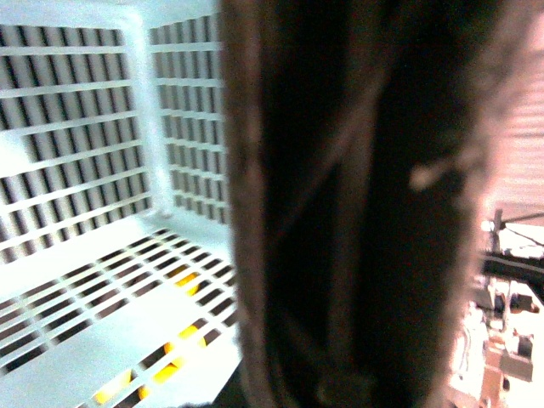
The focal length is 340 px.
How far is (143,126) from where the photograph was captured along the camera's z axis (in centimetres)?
31.5

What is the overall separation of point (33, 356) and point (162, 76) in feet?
0.752

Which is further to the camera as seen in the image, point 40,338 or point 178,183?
point 178,183

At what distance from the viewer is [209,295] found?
26.1 cm

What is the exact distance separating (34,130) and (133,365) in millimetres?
181

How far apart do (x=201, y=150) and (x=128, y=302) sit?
137 mm

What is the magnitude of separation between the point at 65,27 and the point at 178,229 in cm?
18.5

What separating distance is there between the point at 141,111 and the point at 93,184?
0.078 meters

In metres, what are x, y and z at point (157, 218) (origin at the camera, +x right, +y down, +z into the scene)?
(-0.115, 0.009, 0.343)

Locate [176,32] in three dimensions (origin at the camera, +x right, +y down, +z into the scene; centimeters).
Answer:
(-7.6, -14.1, 26.9)

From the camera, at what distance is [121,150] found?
0.320 meters

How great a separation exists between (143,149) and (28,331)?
0.571 ft

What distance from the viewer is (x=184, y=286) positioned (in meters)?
0.275

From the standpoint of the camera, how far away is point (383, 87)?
0.221 ft

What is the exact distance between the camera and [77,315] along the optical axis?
0.875 feet

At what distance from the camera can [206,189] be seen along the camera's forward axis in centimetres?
31.1

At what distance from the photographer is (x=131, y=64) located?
0.957 feet

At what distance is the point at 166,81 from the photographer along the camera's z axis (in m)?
0.291

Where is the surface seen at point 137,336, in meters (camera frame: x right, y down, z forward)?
(-0.091, 0.086, 0.229)

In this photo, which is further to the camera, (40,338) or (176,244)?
(176,244)
